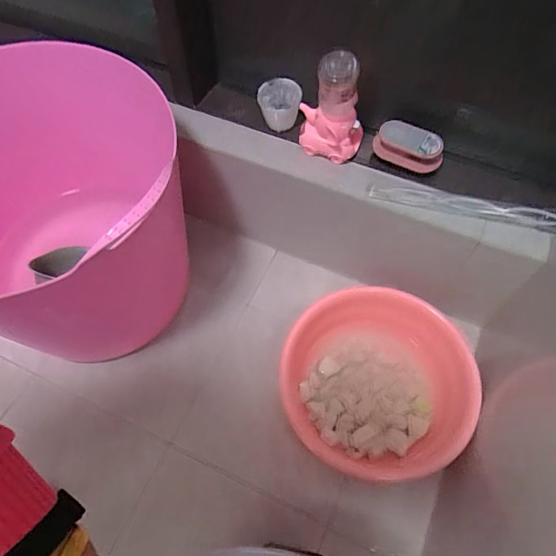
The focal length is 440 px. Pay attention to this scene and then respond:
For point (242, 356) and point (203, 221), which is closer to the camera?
point (242, 356)

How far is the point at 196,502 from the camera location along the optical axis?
0.732m

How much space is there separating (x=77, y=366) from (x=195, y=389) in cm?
23.0

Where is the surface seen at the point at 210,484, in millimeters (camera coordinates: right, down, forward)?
(-117, 356, 742)

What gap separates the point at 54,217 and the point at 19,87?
0.246 metres

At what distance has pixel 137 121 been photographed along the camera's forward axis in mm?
739

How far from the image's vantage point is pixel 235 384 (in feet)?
2.671

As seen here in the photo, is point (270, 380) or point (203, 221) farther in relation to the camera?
point (203, 221)

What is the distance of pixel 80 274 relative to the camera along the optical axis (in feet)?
2.934

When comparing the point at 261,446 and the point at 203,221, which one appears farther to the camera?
the point at 203,221

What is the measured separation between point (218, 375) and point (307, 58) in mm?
652

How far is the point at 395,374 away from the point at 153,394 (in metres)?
0.456

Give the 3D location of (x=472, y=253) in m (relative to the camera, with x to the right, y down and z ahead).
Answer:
(0.332, -0.041, 0.755)

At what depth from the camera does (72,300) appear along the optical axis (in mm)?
899

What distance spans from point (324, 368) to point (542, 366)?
361 millimetres

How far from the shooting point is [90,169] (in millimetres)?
845

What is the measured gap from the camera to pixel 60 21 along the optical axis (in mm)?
1108

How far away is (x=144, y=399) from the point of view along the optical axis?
0.816 metres

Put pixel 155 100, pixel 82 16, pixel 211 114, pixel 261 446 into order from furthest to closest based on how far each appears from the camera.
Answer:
pixel 82 16 → pixel 211 114 → pixel 261 446 → pixel 155 100

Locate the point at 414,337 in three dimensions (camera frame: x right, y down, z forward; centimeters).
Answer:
(24.8, 10.8, 79.7)

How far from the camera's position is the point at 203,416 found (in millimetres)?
797

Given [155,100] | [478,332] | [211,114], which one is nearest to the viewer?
[155,100]

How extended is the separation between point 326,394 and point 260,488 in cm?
19.7
